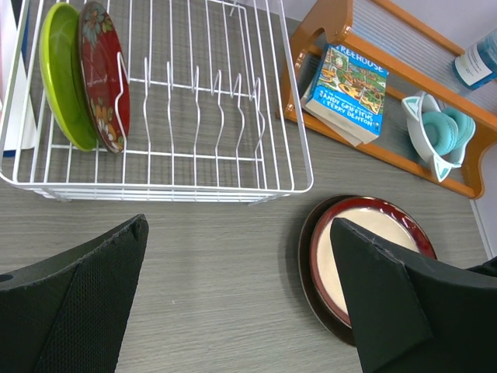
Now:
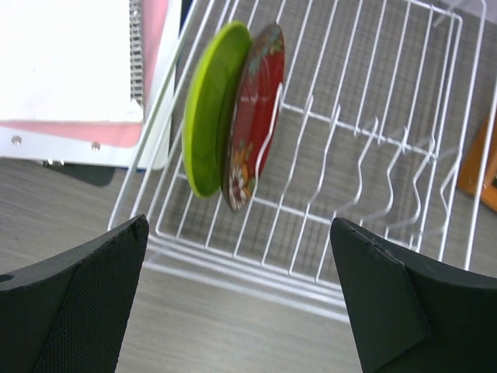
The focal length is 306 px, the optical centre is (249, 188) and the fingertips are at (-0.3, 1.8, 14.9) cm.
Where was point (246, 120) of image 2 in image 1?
[100, 88]
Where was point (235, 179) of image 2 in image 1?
[104, 131]
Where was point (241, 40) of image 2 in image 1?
[74, 16]
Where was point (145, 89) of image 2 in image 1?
out of view
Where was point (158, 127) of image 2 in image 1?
[18, 112]
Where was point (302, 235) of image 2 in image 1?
[174, 165]
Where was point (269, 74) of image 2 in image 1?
[107, 46]
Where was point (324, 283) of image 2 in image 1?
[203, 187]
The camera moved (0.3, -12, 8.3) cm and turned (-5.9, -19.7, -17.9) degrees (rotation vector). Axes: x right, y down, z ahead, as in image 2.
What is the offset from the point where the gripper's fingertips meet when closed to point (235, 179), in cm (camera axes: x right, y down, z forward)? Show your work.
Match in image 1: (104, 131)
Lens distortion: small
Without the rotation = (104, 131) rotated by (5.9, 19.7, 17.9) degrees = (242, 80)
Disparity in y = 80 − 179 = -99 px
Pixels from centre = 80 − 188 = -108 px
Depth = (focal length × move down − pixels from centre × move ahead) ÷ disparity = (306 × (-12) − (-108) × 8.3) ÷ (-99) = (-3672 − (-896.4)) ÷ (-99) = -2775.6 ÷ (-99) = 28.0 cm
Right of the camera = (x − centre x) × depth ÷ focal length = (235 − 249) × 28.0 ÷ 306 = -1.3 cm
Down from the camera = (y − centre y) × depth ÷ focal length = (179 − 188) × 28.0 ÷ 306 = -0.8 cm
Offset = (right, down, depth) − fingertips = (-1.3, -0.8, 28.0) − (-0.3, 1.8, 14.9) = (-1.0, -2.6, 13.1) cm
Between the fingers? no
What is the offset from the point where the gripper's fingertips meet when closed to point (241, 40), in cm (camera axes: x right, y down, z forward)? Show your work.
Match in image 1: (74, 16)
Lens distortion: small
Without the rotation = (74, 16) rotated by (5.9, 19.7, 17.9) degrees = (247, -38)
Disparity in y = -38 − 40 = -78 px
Pixels from centre = -38 − 188 = -226 px
Depth = (focal length × move down − pixels from centre × move ahead) ÷ disparity = (306 × (-12) − (-226) × 8.3) ÷ (-78) = (-3672 − (-1875.8)) ÷ (-78) = -1796.2 ÷ (-78) = 23.0 cm
Right of the camera = (x − centre x) × depth ÷ focal length = (241 − 249) × 23.0 ÷ 306 = -0.6 cm
Down from the camera = (y − centre y) × depth ÷ focal length = (40 − 188) × 23.0 ÷ 306 = -11.1 cm
Offset = (right, down, depth) − fingertips = (-0.6, -11.1, 23.0) − (-0.3, 1.8, 14.9) = (-0.3, -12.9, 8.1) cm
Between the fingers? no
